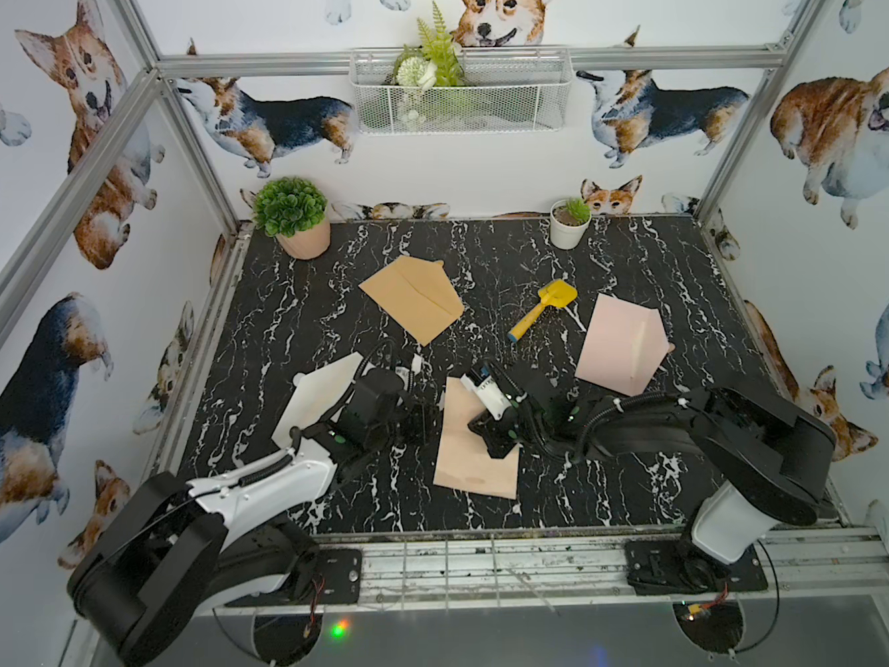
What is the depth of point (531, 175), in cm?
120.2
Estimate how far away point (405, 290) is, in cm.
110.4
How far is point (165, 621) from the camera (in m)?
0.415
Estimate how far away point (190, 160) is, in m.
1.076
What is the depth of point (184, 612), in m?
0.435
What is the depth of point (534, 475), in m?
0.853
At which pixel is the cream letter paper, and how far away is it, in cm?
(465, 458), 87.3 cm
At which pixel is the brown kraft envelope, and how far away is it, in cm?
(419, 293), 109.1 cm
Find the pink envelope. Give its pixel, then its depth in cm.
(627, 345), 100.8 cm
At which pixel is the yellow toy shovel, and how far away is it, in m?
(558, 294), 1.089 m
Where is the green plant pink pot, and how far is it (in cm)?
(292, 212), 103.8 cm
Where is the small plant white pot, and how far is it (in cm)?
(570, 215), 112.5 cm
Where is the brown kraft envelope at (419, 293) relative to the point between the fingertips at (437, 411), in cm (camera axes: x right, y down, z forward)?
-4.3, -19.4, 22.1
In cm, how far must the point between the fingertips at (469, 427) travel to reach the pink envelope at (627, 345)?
37.0
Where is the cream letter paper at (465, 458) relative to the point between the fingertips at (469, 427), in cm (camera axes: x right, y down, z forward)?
-0.8, 5.0, -1.5
